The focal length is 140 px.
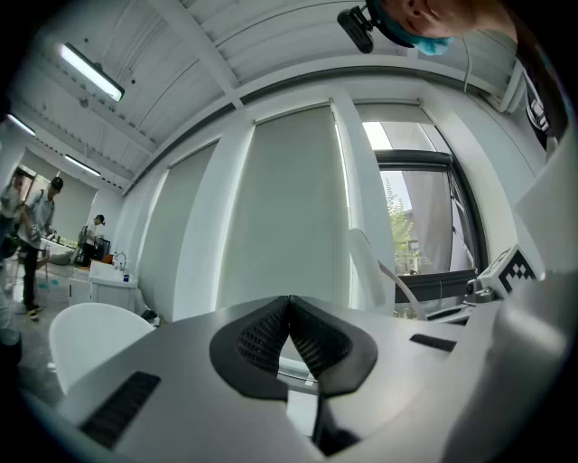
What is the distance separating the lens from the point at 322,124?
2.628ft

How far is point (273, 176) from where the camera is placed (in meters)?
0.798

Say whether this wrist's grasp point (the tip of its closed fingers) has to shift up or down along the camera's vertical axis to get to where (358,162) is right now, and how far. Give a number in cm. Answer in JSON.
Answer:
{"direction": "up", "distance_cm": 35.4}

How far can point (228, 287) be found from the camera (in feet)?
2.304

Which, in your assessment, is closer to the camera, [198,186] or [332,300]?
[332,300]

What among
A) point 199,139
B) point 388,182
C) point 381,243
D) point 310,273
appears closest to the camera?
point 381,243

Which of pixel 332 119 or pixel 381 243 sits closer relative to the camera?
pixel 381 243

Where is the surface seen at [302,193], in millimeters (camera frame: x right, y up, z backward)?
(80, 191, -717)

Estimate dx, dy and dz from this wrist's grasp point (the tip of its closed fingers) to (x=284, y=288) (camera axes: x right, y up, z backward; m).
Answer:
(-0.023, -0.232, -0.512)

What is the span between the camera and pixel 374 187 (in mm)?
486

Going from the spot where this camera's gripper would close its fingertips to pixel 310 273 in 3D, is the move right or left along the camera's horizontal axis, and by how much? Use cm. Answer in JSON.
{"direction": "right", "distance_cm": 9.8}

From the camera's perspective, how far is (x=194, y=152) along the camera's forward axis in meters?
1.182

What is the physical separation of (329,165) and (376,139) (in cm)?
57.9

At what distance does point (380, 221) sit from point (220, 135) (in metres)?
1.426

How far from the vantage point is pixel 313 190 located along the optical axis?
70.3cm

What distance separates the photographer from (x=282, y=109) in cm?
91.7

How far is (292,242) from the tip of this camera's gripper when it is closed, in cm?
55.6

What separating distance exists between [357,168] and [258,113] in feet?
3.255

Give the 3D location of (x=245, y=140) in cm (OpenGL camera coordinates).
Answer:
(-32.9, 69.7, -93.3)

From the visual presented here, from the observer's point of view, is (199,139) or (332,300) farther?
(199,139)

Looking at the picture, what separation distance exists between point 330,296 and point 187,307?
0.774m

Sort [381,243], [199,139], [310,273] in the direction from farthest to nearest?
1. [199,139]
2. [310,273]
3. [381,243]

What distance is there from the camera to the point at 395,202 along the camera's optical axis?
0.765m

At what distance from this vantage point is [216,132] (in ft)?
3.444

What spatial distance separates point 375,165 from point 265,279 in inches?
29.10

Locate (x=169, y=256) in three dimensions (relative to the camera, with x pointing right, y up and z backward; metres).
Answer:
(-1.026, -0.235, -0.958)

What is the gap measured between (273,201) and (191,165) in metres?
1.092
